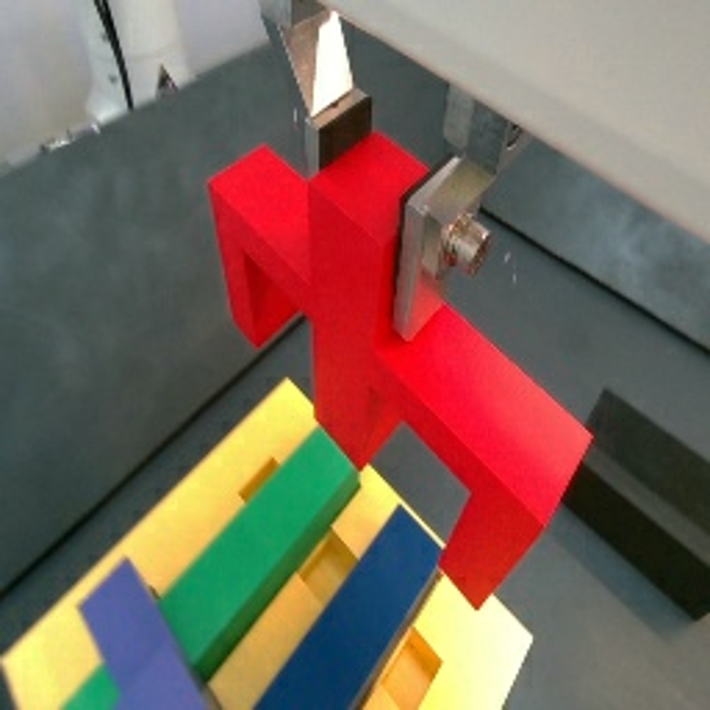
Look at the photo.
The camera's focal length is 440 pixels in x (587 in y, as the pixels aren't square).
closest to cam between pixel (56, 259) and pixel (81, 592)? Tell me briefly. Pixel (81, 592) is in front.
I want to know how far pixel (159, 525) is from the camera. Tell me briefly. Pixel (159, 525) sits about 304 mm away.
Pixel (644, 658) to pixel (56, 259), how far? Tell me briefly. Just about 506 mm.
how far apart pixel (239, 156) and pixel (159, 525)
Tell me briefly. 280 mm
Straight-line distance, pixel (81, 87) to pixel (81, 592)? Tell me briefly. 767 mm
